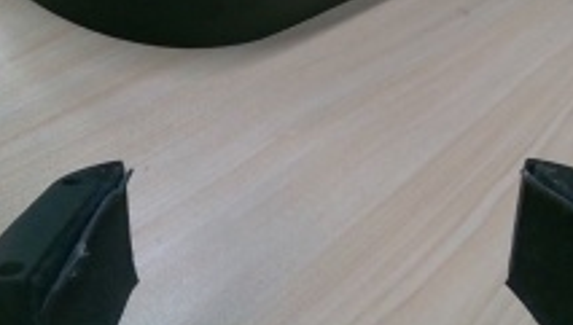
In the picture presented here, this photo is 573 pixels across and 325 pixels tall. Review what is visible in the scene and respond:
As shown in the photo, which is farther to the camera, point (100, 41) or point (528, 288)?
point (100, 41)

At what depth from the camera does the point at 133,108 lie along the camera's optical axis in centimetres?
18.7

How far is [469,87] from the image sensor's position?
0.243m

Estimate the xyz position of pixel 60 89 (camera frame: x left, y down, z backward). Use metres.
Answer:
(0.072, -0.023, -0.183)

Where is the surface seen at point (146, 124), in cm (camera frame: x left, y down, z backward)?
(4.5, -1.2, -18.5)

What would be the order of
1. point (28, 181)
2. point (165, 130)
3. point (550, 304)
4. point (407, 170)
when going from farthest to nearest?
point (407, 170) > point (165, 130) > point (28, 181) > point (550, 304)

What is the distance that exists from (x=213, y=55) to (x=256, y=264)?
83 mm

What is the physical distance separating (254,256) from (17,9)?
11.8cm

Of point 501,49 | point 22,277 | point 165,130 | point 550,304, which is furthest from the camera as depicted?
point 501,49

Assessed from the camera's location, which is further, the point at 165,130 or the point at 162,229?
the point at 165,130

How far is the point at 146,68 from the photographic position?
0.198 meters

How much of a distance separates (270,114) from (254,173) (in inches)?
1.04

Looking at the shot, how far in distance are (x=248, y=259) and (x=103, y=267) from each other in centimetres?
8.3

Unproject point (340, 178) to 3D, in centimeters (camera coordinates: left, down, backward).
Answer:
(-1.8, 0.5, -19.5)

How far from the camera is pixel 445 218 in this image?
0.650 feet

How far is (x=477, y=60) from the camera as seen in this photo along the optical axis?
255 millimetres

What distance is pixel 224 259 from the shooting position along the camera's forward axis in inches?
6.54

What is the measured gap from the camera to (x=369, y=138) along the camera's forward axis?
210mm

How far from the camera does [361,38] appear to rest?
24.1cm

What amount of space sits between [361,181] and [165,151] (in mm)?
66

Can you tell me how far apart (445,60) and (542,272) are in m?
0.168

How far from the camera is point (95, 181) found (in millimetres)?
92
